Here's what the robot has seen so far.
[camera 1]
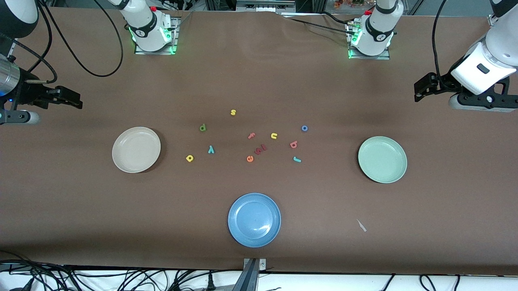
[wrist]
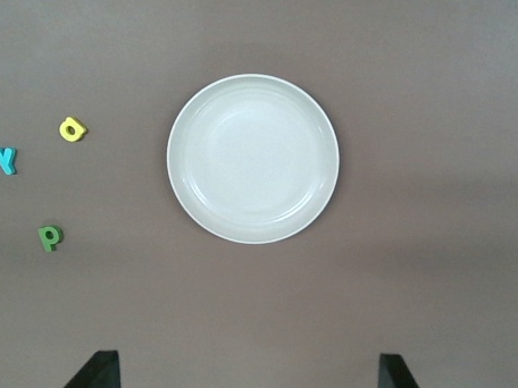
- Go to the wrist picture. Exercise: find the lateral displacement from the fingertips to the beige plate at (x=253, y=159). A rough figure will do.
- left: 21 mm
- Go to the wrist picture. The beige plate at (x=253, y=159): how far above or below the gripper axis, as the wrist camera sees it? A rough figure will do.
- up: 70 mm
